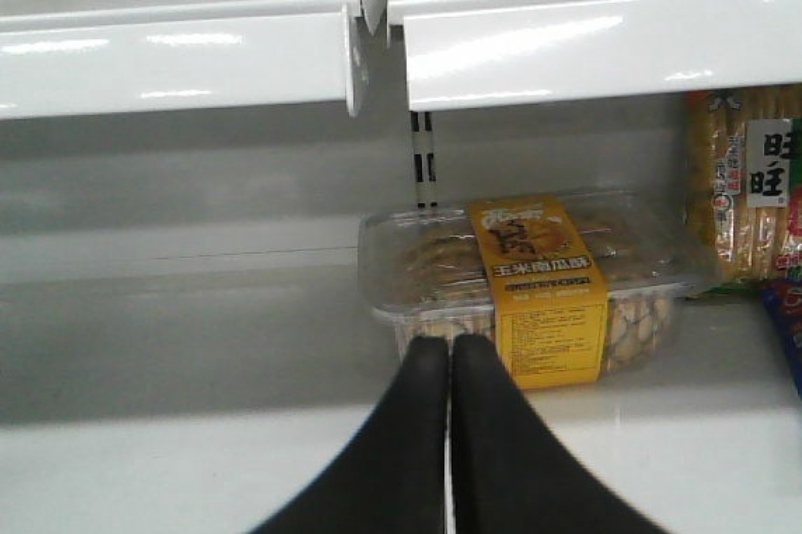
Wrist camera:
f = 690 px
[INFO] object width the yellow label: 7 cm.
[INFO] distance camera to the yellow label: 44 cm.
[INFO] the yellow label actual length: 15 cm.
